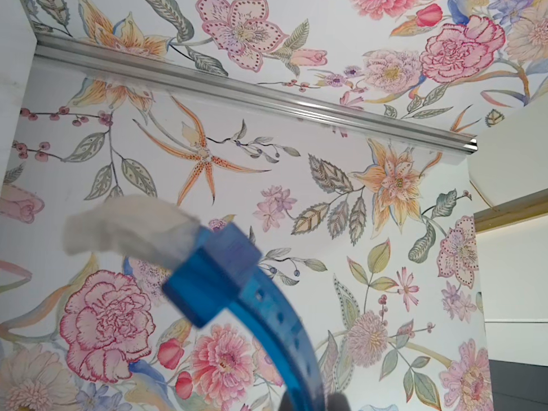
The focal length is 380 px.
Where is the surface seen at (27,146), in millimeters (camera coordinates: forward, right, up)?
(677, -387, 90)

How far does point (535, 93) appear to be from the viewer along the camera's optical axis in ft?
2.394

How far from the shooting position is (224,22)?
642 mm

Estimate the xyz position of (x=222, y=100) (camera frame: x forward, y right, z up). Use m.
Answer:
(0.790, -0.096, 0.200)

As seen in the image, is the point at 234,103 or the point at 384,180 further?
the point at 384,180

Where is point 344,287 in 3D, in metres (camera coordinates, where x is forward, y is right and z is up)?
(0.767, 0.148, -0.157)

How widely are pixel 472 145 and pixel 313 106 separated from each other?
0.452 metres

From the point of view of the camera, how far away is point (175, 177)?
2.389ft

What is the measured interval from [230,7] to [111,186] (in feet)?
1.122

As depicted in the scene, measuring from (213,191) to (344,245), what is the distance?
11.21 inches

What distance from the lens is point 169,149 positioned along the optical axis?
2.423 ft

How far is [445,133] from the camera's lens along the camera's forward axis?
2.982 feet

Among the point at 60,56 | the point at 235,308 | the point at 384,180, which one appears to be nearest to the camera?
the point at 235,308

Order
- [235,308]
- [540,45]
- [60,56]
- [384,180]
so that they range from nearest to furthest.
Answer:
[235,308] < [540,45] < [60,56] < [384,180]

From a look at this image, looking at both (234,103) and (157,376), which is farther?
(234,103)

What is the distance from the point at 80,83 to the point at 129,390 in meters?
0.491

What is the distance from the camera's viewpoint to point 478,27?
59.0 cm

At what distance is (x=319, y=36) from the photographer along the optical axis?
65.3 cm

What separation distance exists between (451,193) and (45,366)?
0.869 metres

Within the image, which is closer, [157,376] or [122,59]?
[157,376]

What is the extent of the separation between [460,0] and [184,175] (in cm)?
54.4

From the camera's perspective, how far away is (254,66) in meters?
0.740

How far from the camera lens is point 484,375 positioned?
2.625 ft
